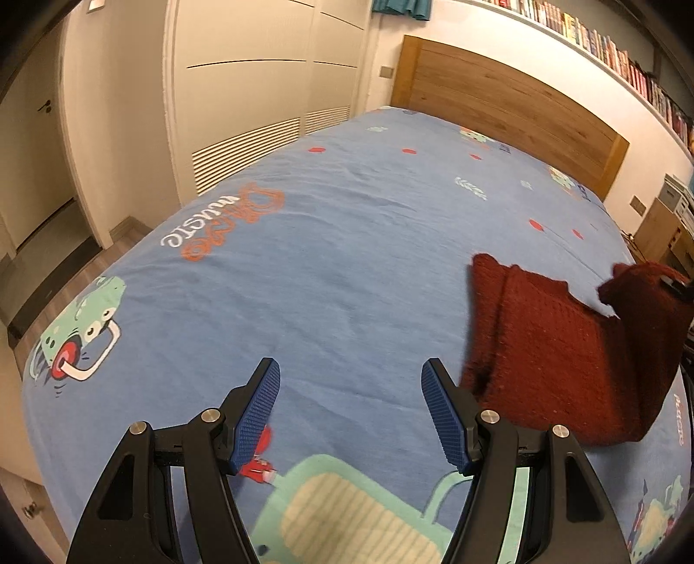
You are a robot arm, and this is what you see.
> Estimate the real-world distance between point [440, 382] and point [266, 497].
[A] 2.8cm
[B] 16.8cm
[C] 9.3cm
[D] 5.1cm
[B] 16.8cm
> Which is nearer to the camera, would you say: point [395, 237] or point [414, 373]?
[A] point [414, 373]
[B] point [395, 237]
[A] point [414, 373]
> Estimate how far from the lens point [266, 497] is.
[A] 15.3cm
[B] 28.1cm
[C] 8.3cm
[A] 15.3cm
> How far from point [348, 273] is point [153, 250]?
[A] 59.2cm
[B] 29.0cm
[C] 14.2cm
[B] 29.0cm
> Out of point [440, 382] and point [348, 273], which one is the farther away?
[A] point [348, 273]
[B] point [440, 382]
[A] point [348, 273]
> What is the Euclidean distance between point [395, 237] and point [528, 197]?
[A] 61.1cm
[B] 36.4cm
[A] 61.1cm
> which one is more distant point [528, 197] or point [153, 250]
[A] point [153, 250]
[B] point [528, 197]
[B] point [528, 197]
